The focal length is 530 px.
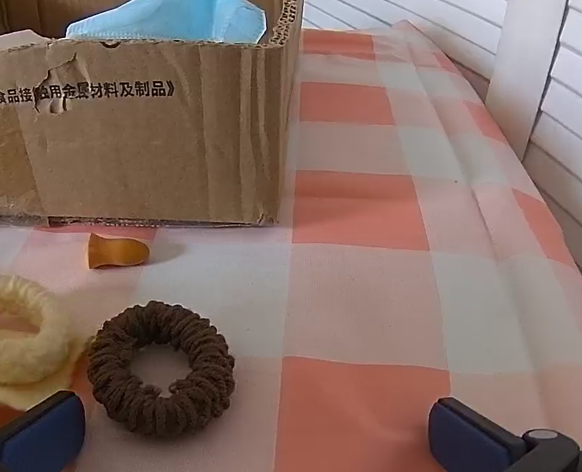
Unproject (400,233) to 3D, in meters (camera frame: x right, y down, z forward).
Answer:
(0.045, -0.001, 0.218)

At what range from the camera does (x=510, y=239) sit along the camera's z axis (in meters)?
0.220

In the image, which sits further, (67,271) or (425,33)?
(425,33)

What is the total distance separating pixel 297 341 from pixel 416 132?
169mm

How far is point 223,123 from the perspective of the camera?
0.183 meters

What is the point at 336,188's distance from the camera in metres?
0.242

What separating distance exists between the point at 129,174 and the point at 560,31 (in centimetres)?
27.5

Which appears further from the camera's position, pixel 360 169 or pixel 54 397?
pixel 360 169

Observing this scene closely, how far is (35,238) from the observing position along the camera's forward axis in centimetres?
20.7

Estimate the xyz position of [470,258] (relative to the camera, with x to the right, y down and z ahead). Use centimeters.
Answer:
(7.3, 0.8, 20.9)

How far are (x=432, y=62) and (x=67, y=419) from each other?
0.377m

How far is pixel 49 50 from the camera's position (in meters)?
0.164

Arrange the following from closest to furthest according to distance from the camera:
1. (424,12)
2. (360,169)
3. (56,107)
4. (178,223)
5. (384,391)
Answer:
(384,391) < (56,107) < (178,223) < (360,169) < (424,12)

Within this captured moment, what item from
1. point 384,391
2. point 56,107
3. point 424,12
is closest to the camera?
point 384,391

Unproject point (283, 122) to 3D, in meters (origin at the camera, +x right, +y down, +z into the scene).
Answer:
(-0.003, -0.041, 0.192)

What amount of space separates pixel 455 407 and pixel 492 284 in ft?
0.267

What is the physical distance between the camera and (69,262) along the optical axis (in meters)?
0.198

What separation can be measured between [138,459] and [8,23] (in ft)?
1.302

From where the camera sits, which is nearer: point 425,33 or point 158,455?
point 158,455

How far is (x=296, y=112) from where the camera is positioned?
0.996 feet

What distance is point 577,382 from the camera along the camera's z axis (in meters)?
0.160

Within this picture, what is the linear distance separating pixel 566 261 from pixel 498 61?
7.65 inches

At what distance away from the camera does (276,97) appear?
7.01 inches
